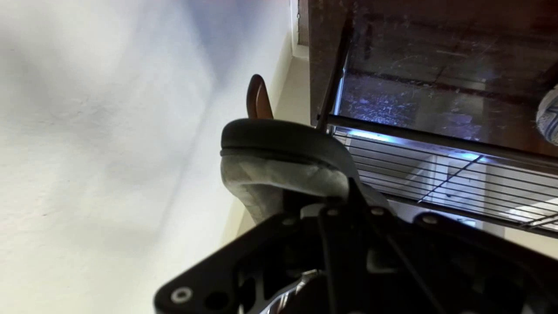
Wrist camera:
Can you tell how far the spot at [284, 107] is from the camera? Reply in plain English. 1629 mm from the camera.
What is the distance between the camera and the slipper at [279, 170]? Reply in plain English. Its depth is about 141 mm.
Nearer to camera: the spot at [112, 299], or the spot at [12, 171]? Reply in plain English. The spot at [12, 171].
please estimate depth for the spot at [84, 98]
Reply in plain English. 416 mm or so.
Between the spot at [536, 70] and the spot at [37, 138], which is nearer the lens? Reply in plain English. The spot at [37, 138] is nearer.
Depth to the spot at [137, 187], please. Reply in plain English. Around 578 mm.
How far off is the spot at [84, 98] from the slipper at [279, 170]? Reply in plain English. approx 383 mm
